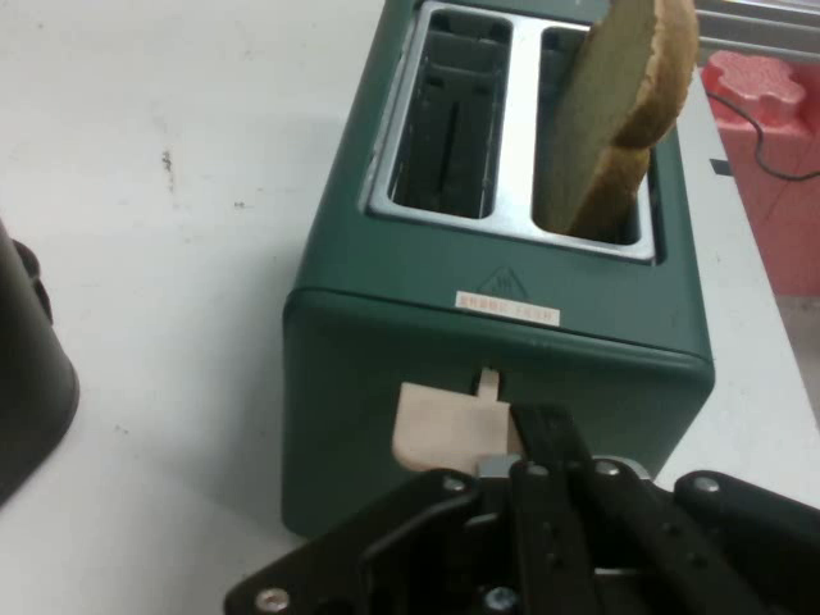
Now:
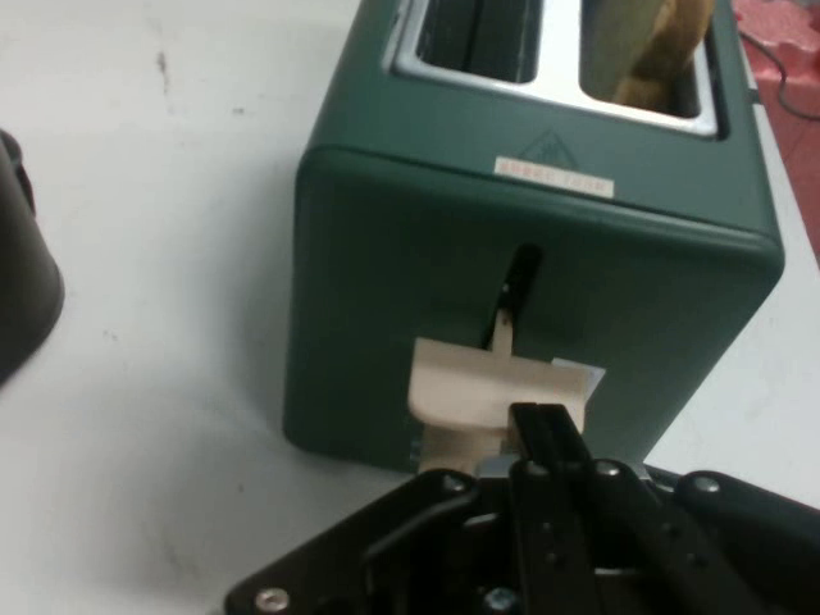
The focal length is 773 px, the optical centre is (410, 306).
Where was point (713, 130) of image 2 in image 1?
[651, 253]
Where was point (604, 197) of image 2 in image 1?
[551, 326]
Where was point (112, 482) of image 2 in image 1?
[125, 572]
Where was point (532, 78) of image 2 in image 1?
[491, 212]
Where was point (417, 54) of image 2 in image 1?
[389, 193]
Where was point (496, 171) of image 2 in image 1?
[456, 305]
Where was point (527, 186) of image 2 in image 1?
[484, 317]
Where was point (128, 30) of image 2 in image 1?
[136, 130]
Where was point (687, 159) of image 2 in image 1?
[627, 284]
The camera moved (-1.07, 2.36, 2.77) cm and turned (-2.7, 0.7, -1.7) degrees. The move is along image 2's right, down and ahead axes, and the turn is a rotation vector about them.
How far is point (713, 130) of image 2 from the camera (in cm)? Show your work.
Same point in image 1: (651, 253)
Lens distortion: small
Corrected for the turn = (651, 253) rotated by (2.7, -0.7, 1.7) degrees = (644, 224)
Parallax in y = 224 − 130 = 94 px
Pixels from centre = 224 − 306 = -82 px
Depth = (focal length × move down − pixels from centre × move ahead) ÷ parallax = (773 × 2.36 − (-82) × 2.77) ÷ 94 = (1824.28 − (-227.14)) ÷ 94 = 2051.42 ÷ 94 = 21.8 cm
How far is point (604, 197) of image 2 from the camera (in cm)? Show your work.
Same point in image 1: (551, 326)
Lens distortion: small
Corrected for the turn = (551, 326) rotated by (2.7, -0.7, 1.7) degrees = (541, 294)
Parallax in y = 294 − 197 = 97 px
Pixels from centre = 294 − 306 = -12 px
Depth = (focal length × move down − pixels from centre × move ahead) ÷ parallax = (773 × 2.36 − (-12) × 2.77) ÷ 97 = (1824.28 − (-33.24)) ÷ 97 = 1857.52 ÷ 97 = 19.1 cm
